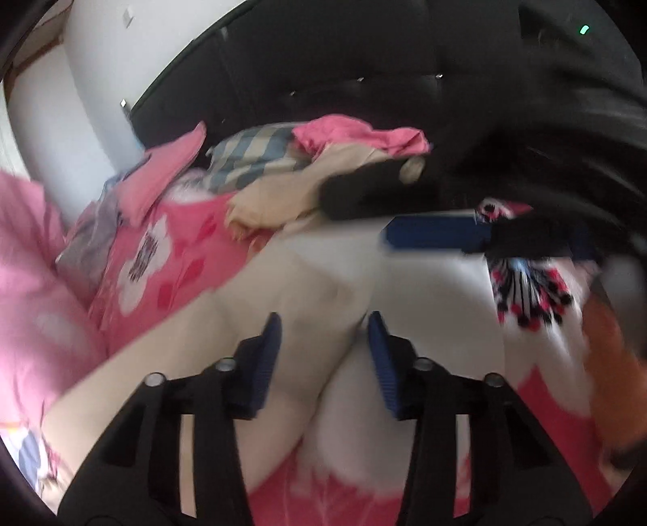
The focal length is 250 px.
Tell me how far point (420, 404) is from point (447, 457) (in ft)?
0.065

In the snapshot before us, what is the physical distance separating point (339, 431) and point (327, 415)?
10 millimetres

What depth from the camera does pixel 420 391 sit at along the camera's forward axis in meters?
0.063

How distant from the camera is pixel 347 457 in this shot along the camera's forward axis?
9.5 centimetres

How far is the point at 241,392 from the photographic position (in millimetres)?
65

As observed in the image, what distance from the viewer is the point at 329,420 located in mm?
107

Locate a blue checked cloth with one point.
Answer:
(251,157)

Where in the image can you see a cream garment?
[307,291]

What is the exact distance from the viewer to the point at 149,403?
0.052 m

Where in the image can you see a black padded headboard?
(324,72)

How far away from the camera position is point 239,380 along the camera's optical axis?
0.230 feet

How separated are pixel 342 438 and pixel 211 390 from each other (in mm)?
75

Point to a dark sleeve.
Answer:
[546, 141]

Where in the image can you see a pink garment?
[355,134]

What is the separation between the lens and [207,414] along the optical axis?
5.3 cm

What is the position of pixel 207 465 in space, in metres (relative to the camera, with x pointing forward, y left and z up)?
(0.037, 0.024, -0.043)

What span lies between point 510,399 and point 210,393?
0.089 m

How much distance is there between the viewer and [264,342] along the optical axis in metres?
0.089

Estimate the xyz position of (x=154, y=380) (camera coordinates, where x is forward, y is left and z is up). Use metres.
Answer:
(0.061, 0.054, -0.037)
